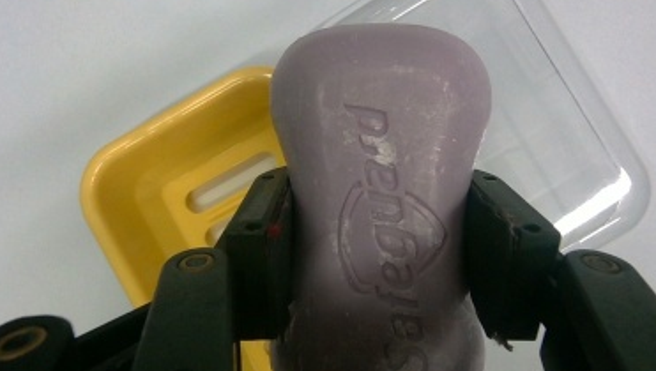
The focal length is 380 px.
If you stretched a string from the spot at pixel (78, 308) straight to the yellow soap dish at (154, 181), how long would it be? If something is missing from the image, reply unknown. 7.4cm
Say the depth of the spot at pixel (195, 9). 16.8cm
What's the as-the-crow-flies distance from the spot at pixel (15, 122) to the spot at pixel (582, 143)? 25.0cm
